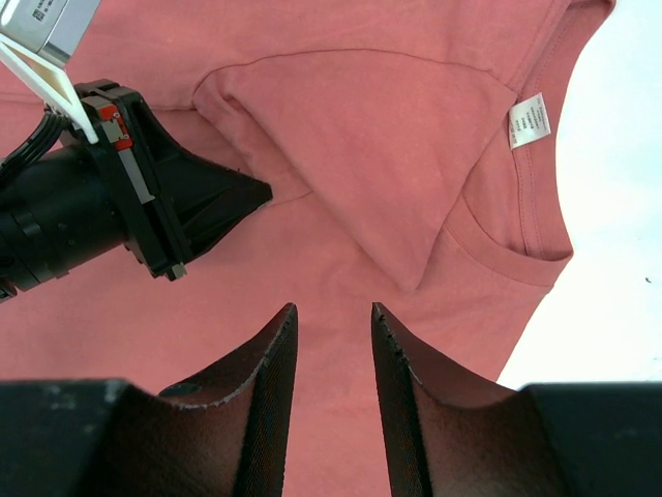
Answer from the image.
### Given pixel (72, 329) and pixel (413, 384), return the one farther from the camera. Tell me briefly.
Pixel (72, 329), by depth.

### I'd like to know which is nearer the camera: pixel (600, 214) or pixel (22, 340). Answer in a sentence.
The closer one is pixel (600, 214).

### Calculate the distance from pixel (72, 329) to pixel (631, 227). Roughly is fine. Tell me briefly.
Close to 0.44 m.

